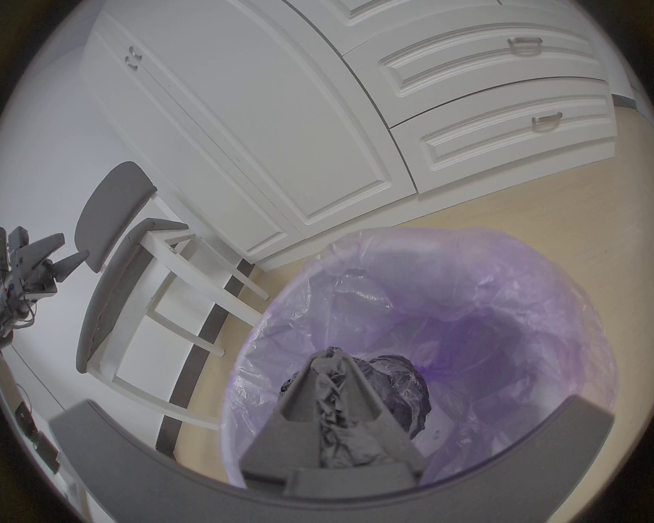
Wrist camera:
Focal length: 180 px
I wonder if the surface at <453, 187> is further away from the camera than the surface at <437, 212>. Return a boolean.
False

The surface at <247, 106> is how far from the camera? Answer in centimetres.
32.3 centimeters.

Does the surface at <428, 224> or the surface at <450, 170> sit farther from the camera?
The surface at <428, 224>.

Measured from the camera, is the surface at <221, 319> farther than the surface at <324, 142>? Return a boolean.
True

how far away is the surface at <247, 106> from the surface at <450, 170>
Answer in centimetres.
51.7 centimeters.

